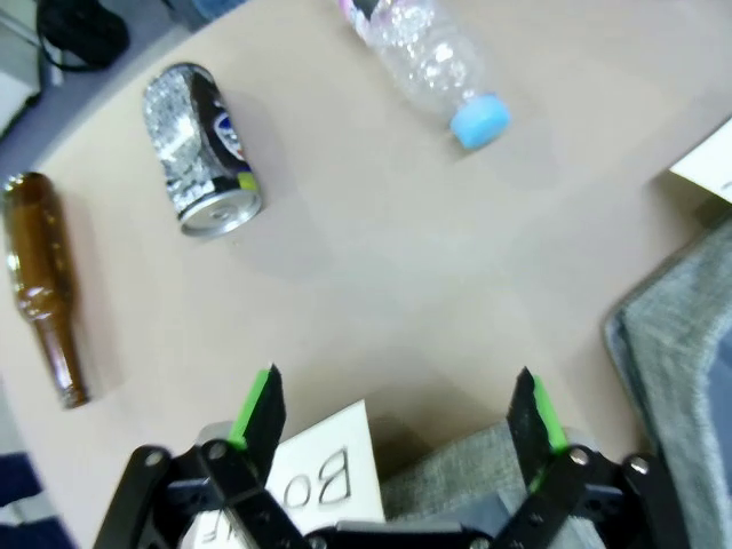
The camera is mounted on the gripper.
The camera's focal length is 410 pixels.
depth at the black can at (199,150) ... 21.7 cm
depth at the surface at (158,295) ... 26.9 cm
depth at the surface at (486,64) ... 24.1 cm
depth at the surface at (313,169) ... 25.5 cm
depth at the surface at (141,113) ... 28.1 cm
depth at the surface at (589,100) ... 23.0 cm
